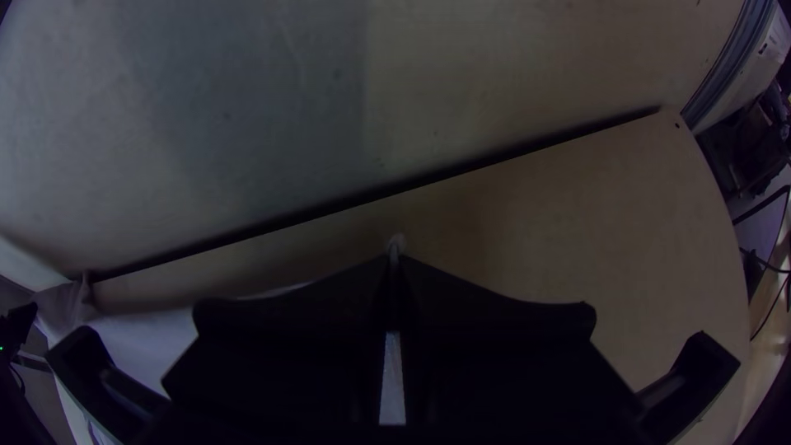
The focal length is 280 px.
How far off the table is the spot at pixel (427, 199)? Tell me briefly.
Its height is 0.0 in.

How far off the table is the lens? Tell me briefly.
The camera is at 6.5 in.

